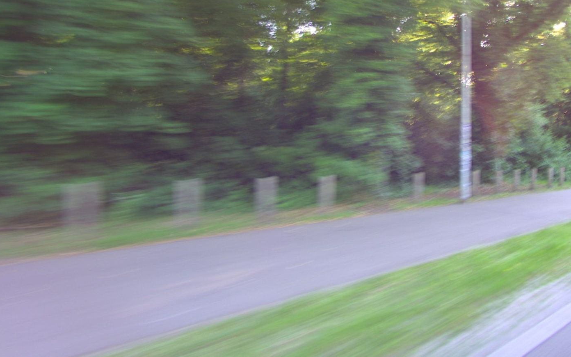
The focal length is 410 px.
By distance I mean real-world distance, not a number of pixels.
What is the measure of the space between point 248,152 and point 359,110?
16.0 feet

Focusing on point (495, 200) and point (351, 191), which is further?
point (495, 200)

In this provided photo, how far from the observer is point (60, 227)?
7.36 metres

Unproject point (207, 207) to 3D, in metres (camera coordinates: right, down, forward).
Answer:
(-1.80, 0.63, 9.79)

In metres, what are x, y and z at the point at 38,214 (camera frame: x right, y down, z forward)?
(-4.08, 0.57, 7.22)

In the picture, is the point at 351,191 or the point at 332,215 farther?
the point at 351,191

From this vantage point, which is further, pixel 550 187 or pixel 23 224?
pixel 550 187

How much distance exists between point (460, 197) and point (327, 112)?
5.89m

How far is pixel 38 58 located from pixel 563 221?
10886 mm

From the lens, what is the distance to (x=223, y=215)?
880 cm

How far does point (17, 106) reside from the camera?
7157mm

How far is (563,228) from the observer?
747cm

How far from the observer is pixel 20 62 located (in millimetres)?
7914

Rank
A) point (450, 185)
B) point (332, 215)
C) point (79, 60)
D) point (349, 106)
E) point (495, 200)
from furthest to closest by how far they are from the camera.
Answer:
point (450, 185) → point (495, 200) → point (349, 106) → point (332, 215) → point (79, 60)

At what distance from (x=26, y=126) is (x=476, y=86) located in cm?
1651

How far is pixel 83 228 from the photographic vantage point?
6.97 metres

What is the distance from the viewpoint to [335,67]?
416 inches

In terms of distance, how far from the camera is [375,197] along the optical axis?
10.6 metres

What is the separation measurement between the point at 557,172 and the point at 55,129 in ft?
74.1

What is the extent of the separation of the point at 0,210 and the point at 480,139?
1832cm

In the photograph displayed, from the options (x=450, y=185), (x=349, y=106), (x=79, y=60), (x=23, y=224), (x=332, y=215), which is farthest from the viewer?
(x=450, y=185)

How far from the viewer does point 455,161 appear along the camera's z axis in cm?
1647

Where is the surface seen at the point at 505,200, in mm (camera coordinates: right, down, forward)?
(6944, 663, 12302)
